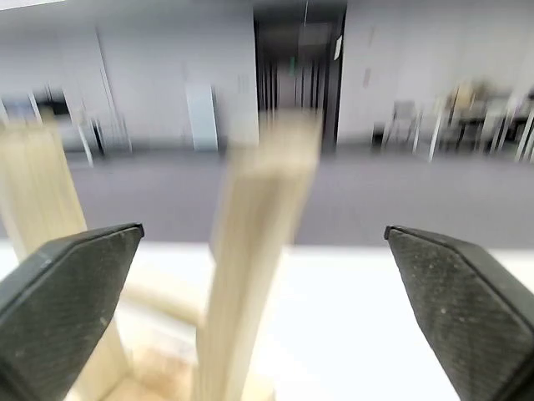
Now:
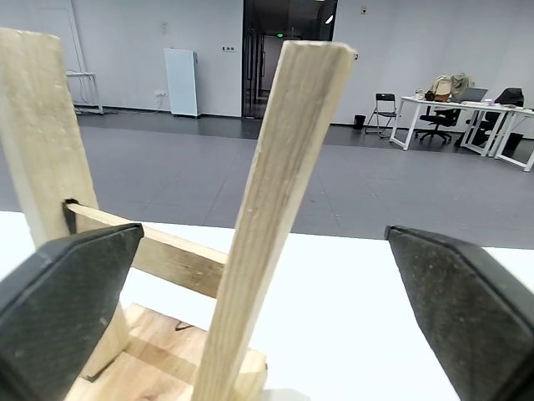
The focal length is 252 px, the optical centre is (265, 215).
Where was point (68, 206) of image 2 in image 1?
hidden
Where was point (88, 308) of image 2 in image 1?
on the gripper
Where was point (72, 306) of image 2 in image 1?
on the gripper
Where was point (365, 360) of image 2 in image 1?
out of view
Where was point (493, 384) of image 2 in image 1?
on the gripper
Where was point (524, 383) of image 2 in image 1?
on the gripper
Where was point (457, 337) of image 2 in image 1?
on the gripper
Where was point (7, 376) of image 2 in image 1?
on the gripper
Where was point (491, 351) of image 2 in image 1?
on the gripper
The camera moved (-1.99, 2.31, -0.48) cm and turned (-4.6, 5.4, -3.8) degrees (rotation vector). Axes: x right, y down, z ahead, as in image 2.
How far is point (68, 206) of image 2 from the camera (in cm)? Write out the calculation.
In image 1: hidden, so can't triangulate
Depth ≈ 15.6 cm
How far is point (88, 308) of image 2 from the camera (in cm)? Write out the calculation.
In image 1: it moves with the camera, so can't triangulate
Depth ≈ 7.7 cm
